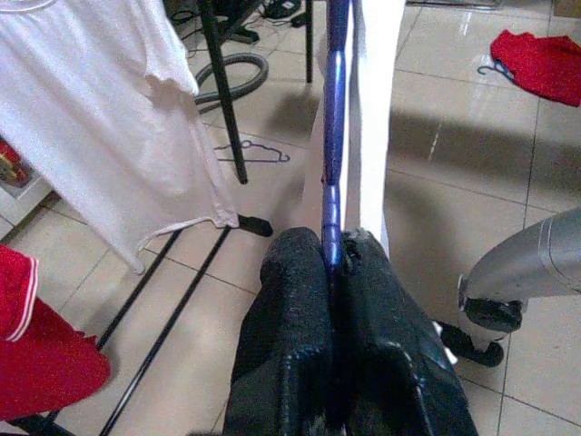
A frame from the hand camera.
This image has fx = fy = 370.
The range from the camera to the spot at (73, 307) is 1.04 m.
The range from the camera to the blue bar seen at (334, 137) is 0.10 m.
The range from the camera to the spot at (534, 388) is 0.82 m.
